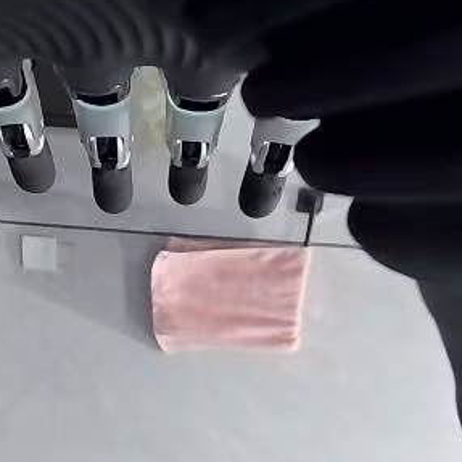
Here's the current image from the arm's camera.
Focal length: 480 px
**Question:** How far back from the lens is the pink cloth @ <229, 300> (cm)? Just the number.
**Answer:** 118.9

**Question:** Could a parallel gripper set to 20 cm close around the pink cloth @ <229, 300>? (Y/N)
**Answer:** N

